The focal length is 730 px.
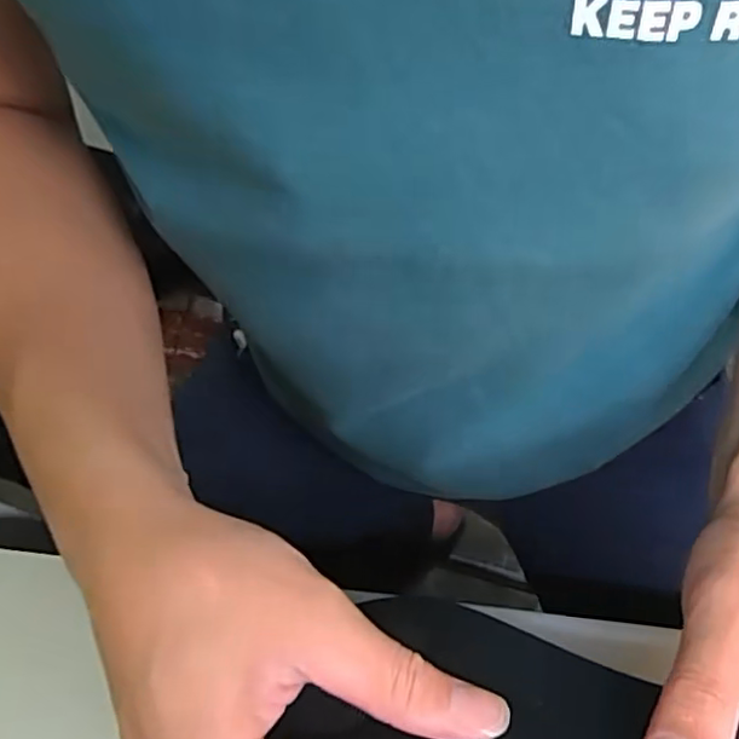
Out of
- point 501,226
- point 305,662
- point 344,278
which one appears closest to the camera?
point 305,662

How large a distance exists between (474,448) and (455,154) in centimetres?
17.3

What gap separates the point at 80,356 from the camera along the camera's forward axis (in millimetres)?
287

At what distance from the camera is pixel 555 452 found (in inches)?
15.38

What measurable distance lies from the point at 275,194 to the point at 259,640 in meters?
0.146

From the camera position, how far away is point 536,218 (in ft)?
0.828

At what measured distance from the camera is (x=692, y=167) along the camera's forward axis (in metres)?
0.233

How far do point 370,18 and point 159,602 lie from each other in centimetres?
17.4

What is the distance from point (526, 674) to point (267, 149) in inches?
8.02

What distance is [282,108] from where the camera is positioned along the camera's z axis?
0.782 feet

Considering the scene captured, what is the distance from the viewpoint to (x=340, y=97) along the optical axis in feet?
0.769

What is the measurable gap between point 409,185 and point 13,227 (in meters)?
0.166

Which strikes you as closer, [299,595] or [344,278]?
[299,595]

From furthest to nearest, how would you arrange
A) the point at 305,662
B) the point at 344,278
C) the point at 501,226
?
the point at 344,278
the point at 501,226
the point at 305,662

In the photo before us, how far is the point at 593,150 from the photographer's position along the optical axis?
0.229 metres

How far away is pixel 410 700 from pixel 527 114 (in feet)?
0.592

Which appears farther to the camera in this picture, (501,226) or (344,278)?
(344,278)

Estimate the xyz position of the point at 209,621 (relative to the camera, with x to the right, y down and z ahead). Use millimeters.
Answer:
(-45, 74, 210)

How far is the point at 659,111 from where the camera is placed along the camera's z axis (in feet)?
0.709

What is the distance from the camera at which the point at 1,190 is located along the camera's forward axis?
1.080 ft

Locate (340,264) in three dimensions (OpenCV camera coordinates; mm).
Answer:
(-8, -36, 282)

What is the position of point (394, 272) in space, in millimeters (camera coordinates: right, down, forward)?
(12, -33, 282)

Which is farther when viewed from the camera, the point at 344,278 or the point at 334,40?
the point at 344,278
